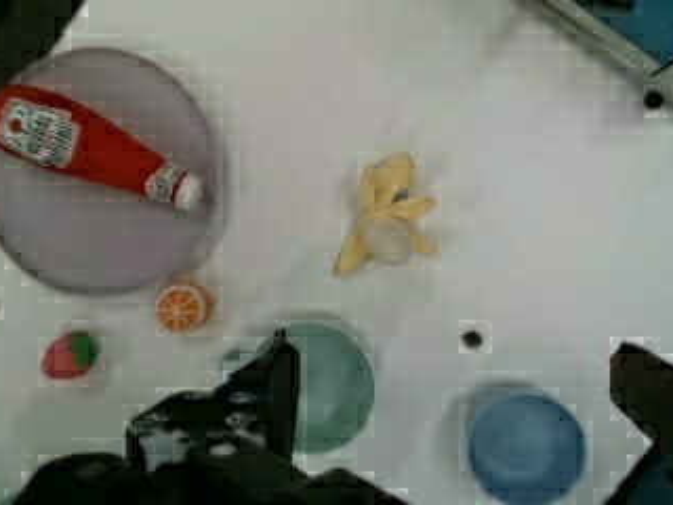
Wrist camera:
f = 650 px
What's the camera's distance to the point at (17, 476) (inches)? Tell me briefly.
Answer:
From where the picture was taken, the point at (17, 476) is about 23.6 inches away.
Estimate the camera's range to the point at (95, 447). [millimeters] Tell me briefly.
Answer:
Relative to the camera, the point at (95, 447) sits at a depth of 604 millimeters.
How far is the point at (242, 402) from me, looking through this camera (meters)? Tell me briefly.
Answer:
Measured from the camera, the point at (242, 402) is 0.126 meters away.
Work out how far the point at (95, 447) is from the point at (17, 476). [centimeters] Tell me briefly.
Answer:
distance from the point at (95, 447) to the point at (17, 476) is roughly 7.5 centimeters
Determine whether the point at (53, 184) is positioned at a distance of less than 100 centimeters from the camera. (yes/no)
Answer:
yes
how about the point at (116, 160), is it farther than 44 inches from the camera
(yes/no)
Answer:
no
